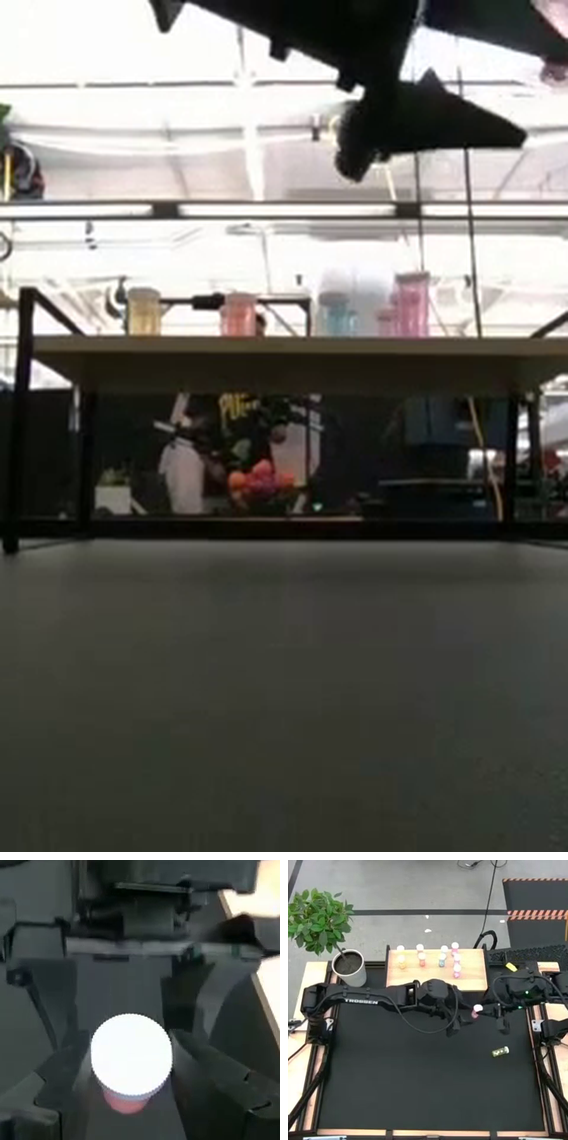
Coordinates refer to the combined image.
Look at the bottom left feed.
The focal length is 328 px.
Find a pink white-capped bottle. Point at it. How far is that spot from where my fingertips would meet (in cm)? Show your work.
Where the fingertips would meet: at (128, 1042), depth: about 10.9 cm
Pink white-capped bottle: at (127, 1064), depth: about 10.3 cm
Ahead = object depth - fingertip depth = 10.3 - 10.9 = -0.6 cm
Right of the fingertips: about -0.1 cm
Down from the fingertips: about 0.6 cm
Straight-line distance = sqrt(ahead^2 + right^2 + down^2) = sqrt((-0.6)^2 + (-0.1)^2 + 0.6^2) = 0.9 cm
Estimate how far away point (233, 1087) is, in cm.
6.6
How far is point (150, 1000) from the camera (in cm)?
47.4
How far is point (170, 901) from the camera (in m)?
0.157
